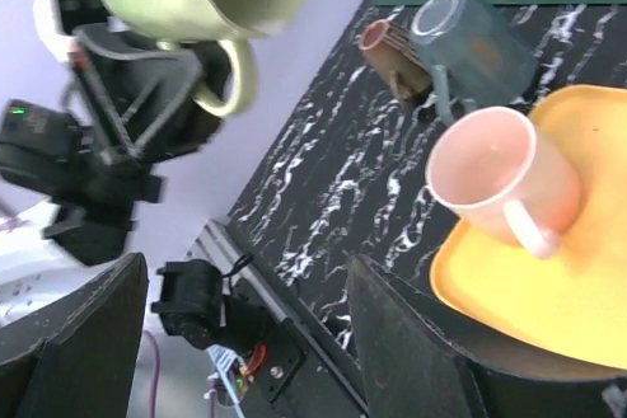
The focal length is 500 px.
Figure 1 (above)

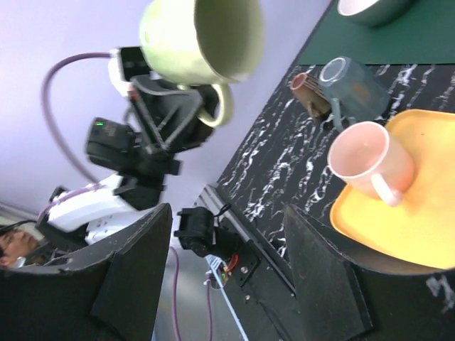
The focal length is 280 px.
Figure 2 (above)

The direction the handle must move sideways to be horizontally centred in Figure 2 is left.
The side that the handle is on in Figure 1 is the right.
